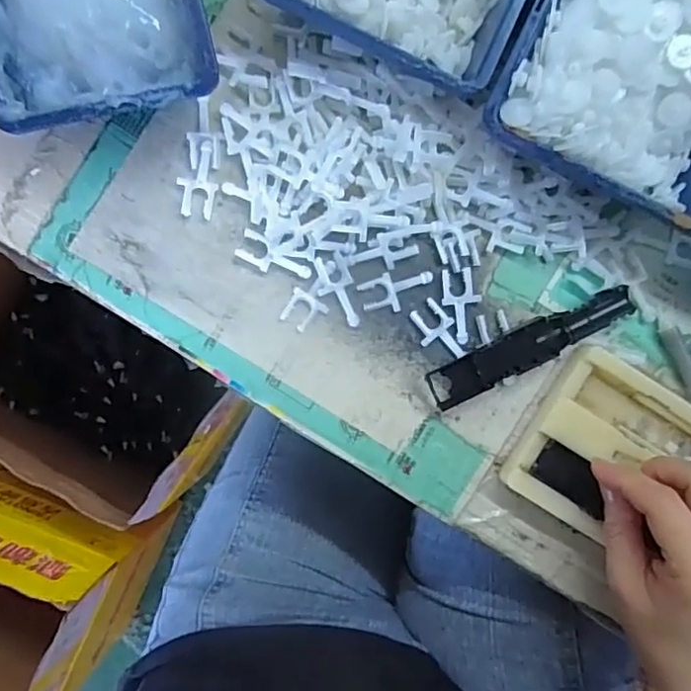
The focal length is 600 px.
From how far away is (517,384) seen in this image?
33.3cm

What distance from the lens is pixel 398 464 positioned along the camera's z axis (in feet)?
1.087

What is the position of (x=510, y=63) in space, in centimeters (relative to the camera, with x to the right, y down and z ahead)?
(7.8, -13.2, 28.4)

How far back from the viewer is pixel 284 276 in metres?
0.331

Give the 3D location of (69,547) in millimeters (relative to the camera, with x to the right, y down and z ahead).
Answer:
(-318, 234, 686)

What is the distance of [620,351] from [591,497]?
0.262ft

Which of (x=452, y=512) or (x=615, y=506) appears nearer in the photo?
(x=615, y=506)

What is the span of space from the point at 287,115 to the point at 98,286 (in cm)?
13.8

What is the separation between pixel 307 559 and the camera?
428 mm

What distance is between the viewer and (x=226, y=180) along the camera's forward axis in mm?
331

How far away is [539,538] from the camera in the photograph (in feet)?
1.094

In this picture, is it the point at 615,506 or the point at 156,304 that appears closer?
the point at 615,506

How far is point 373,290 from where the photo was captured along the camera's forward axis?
333 mm

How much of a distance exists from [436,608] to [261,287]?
0.254 metres

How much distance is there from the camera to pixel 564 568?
0.332 meters

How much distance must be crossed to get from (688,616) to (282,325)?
242 millimetres

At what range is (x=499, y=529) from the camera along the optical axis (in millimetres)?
333

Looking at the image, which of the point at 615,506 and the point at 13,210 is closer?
the point at 615,506

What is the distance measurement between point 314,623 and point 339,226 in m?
0.275

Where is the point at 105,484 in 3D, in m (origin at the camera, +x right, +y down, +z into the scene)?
(-0.325, 0.190, 0.807)

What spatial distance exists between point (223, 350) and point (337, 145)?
125 millimetres
